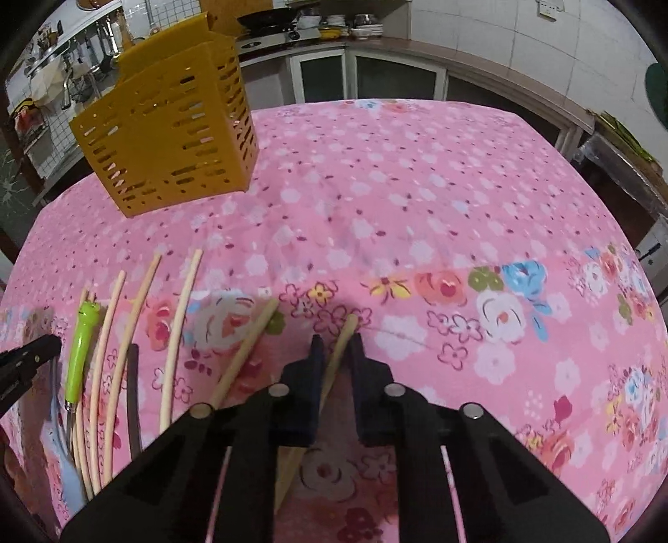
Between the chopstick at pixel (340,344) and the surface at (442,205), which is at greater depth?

The surface at (442,205)

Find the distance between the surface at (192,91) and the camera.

12.3cm

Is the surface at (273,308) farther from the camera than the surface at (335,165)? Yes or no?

No

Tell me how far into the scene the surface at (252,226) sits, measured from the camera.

17.5cm

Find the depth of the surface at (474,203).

18.1cm

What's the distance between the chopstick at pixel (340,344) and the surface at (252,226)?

10.4cm

